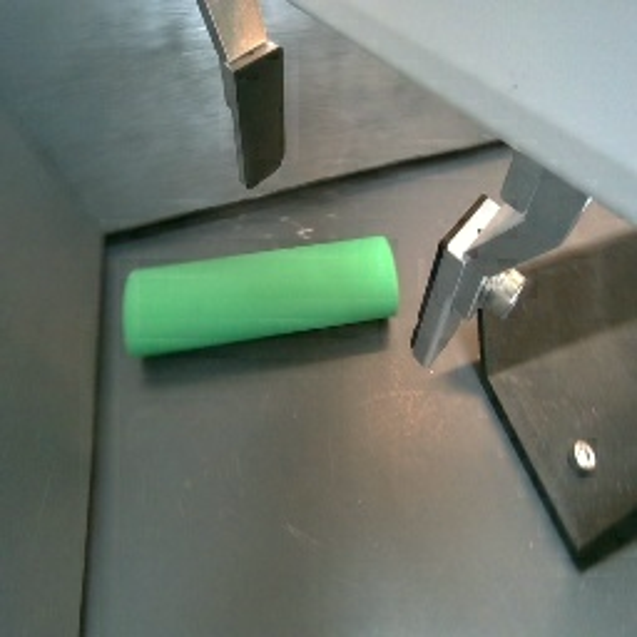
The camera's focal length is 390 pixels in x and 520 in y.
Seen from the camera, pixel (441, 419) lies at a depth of 8 inches.
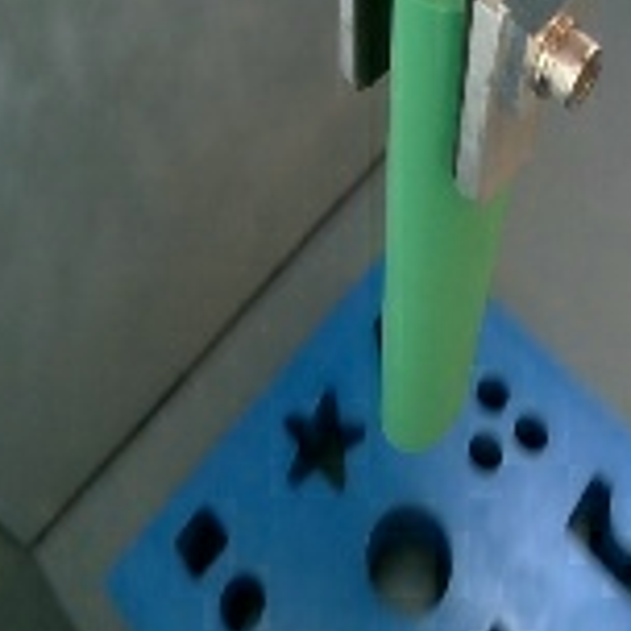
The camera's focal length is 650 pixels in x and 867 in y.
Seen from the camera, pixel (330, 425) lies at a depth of 15 inches.
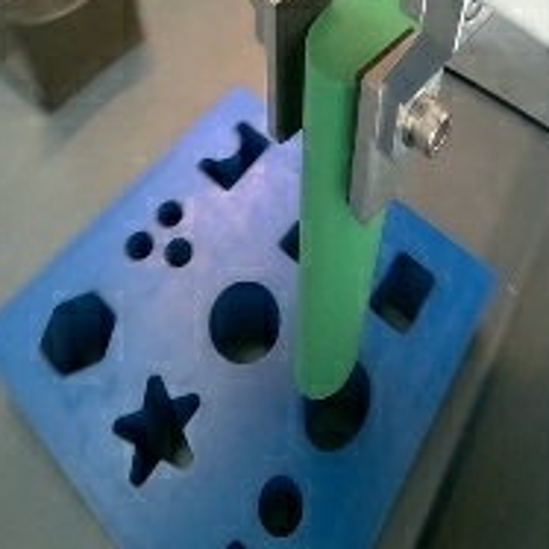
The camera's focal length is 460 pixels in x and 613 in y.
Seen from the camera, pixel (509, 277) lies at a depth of 14 inches.
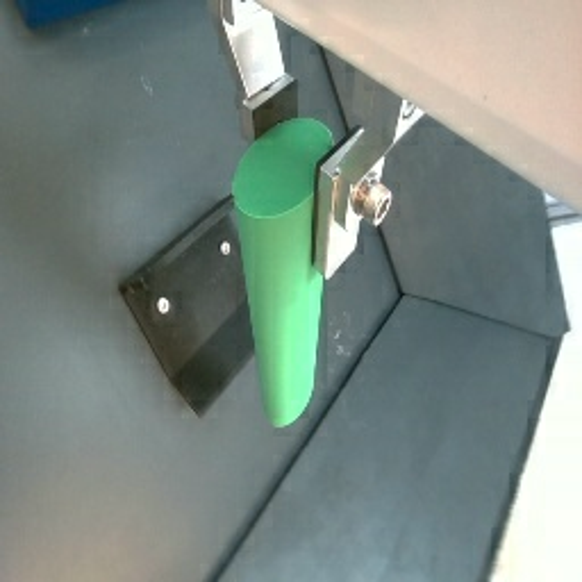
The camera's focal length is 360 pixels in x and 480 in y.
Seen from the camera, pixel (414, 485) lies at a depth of 16 inches.
